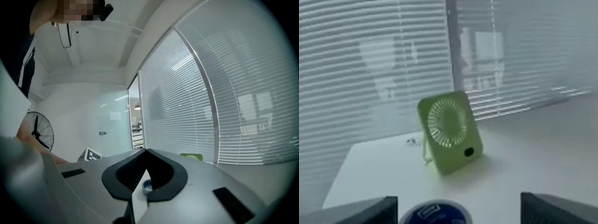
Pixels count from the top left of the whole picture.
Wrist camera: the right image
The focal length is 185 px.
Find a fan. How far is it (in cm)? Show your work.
Location: (451, 134)
Opposite edges: (440, 95), (458, 168)
Size in pixels = √((458 − 440)² + (168 − 95)²) = 75 px
Real size ≈ 15.6 cm
Depth = focal length × real size ÷ size in pixels = 185 × 15.6 ÷ 75 = 38.5 cm
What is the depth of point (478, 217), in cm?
25.3
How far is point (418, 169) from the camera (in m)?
0.392
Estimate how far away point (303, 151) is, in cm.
42.4
